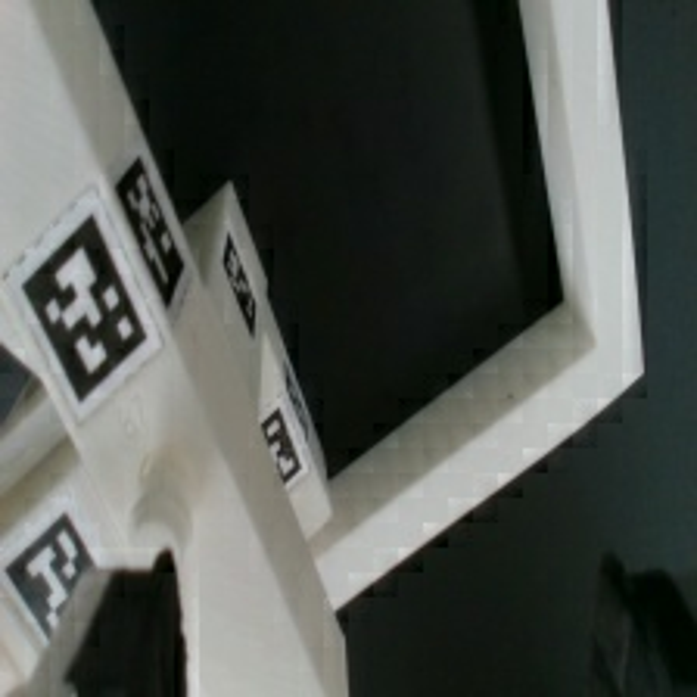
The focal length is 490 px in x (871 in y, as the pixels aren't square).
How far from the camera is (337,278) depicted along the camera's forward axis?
226 mm

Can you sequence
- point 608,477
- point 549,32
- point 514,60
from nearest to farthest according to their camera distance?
point 549,32, point 514,60, point 608,477

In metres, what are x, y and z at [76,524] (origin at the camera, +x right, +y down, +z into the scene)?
(-0.072, 0.027, 0.129)

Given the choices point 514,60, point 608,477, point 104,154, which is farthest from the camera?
point 608,477

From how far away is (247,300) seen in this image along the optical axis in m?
0.19

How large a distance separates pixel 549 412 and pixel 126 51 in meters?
0.20

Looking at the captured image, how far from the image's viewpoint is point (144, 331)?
0.12 metres

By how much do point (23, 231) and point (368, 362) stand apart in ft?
0.50

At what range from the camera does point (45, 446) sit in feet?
0.43

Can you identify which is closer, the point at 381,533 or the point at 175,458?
the point at 175,458

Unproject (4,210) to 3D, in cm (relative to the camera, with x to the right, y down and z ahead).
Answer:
(-7.8, -1.7, 10.9)

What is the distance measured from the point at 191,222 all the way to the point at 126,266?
0.09 metres

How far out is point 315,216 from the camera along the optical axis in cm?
21.8

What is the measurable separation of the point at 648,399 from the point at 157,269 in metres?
0.25

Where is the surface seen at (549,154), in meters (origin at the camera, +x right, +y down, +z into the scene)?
(0.086, -0.047, 0.217)

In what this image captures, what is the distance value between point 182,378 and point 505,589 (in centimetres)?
22.0

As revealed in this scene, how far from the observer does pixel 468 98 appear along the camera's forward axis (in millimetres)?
214

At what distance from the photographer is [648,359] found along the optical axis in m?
0.26

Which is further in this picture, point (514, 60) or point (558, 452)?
point (558, 452)

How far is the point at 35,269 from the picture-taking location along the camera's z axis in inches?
4.43

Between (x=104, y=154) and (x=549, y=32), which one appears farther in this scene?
(x=549, y=32)

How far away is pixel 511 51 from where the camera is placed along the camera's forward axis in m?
0.21

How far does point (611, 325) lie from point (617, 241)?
0.02 m
